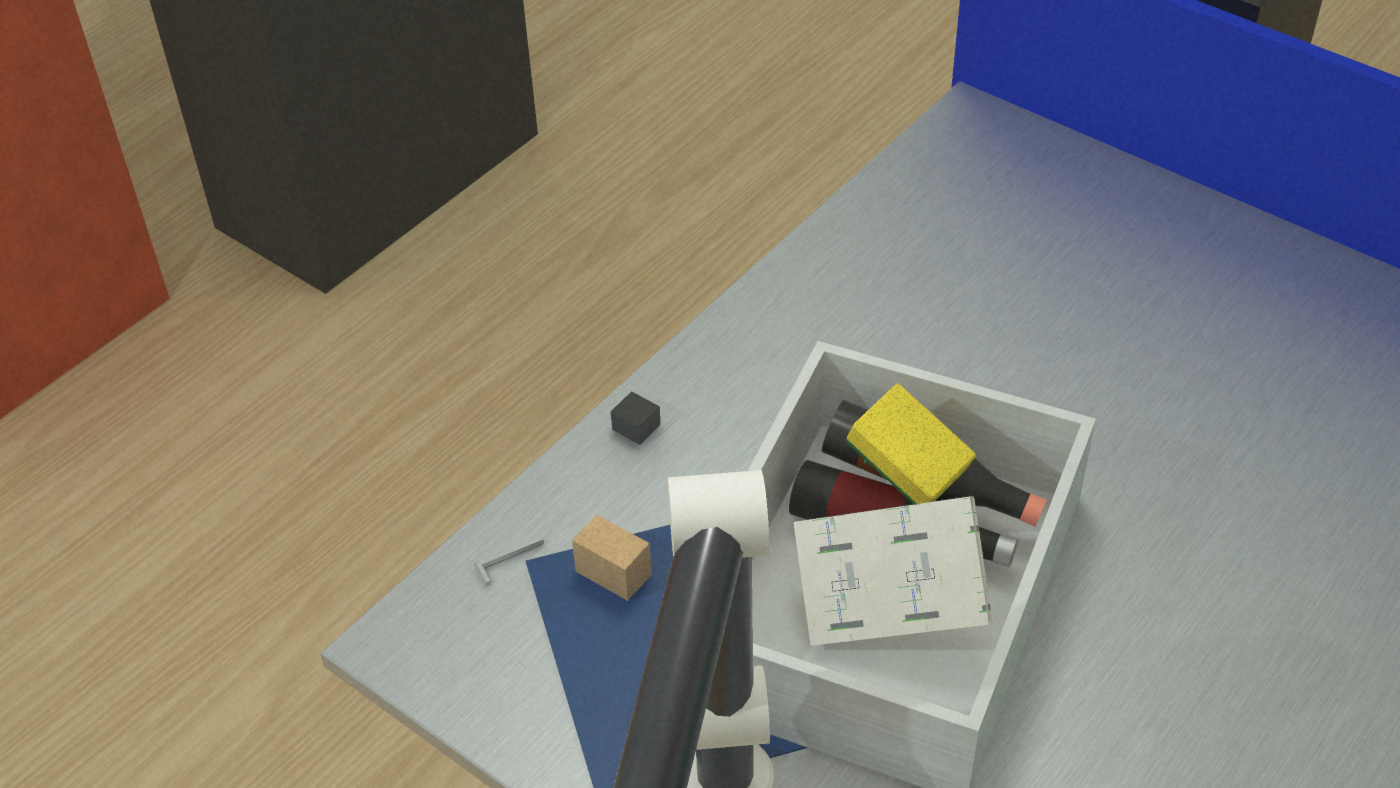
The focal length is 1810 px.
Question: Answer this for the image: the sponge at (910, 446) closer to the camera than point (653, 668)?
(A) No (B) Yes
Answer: A

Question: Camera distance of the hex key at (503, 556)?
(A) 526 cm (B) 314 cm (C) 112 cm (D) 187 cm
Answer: D

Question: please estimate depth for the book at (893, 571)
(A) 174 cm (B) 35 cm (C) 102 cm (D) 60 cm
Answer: A

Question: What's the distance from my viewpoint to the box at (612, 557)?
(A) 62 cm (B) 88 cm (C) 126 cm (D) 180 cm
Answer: D

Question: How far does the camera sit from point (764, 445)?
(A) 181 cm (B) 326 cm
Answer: A

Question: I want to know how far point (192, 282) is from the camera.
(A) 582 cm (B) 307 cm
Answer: B

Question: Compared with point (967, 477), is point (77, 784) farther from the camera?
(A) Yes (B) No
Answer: A

